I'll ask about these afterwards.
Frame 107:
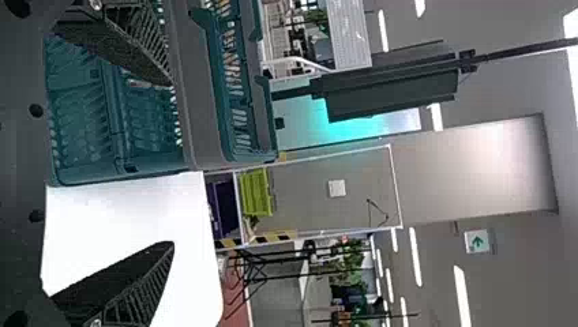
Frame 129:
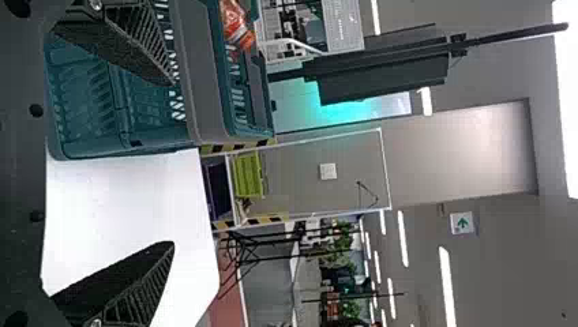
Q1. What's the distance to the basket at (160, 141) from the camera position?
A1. 37 cm

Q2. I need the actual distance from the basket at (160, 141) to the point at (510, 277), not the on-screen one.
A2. 337 cm

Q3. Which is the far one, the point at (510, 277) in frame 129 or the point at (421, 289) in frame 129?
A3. the point at (421, 289) in frame 129

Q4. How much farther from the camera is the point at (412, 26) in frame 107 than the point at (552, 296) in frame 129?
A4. 250 cm

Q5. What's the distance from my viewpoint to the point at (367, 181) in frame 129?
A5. 234 cm

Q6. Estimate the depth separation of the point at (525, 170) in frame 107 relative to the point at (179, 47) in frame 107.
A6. 182 cm

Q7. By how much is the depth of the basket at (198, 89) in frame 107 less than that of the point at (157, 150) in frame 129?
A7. 24 cm

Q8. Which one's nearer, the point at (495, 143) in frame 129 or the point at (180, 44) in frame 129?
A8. the point at (180, 44) in frame 129

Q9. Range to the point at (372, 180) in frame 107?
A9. 230 cm

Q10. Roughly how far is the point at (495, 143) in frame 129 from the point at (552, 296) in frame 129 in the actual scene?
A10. 122 cm

